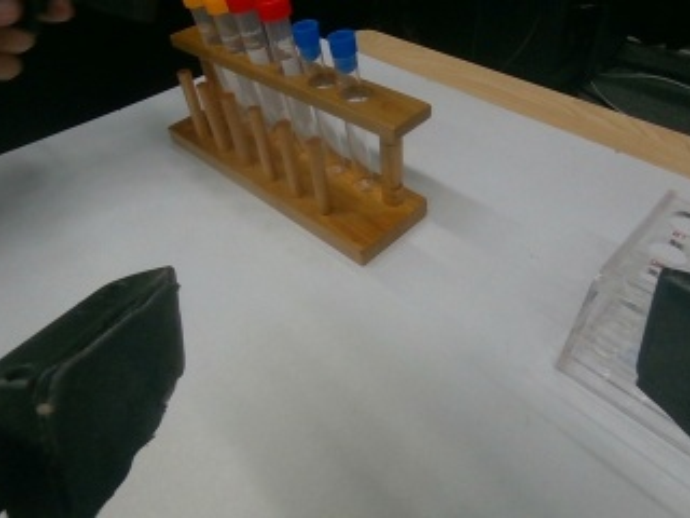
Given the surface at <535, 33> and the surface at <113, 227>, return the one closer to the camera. surface at <113, 227>
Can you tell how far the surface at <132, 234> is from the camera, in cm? 34.8
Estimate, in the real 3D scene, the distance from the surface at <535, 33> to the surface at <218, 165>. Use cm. 134.2
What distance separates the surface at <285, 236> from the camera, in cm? 33.3
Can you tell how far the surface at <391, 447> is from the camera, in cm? 22.2
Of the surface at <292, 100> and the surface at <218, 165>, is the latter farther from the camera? Yes
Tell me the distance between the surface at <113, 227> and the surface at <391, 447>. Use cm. 26.2
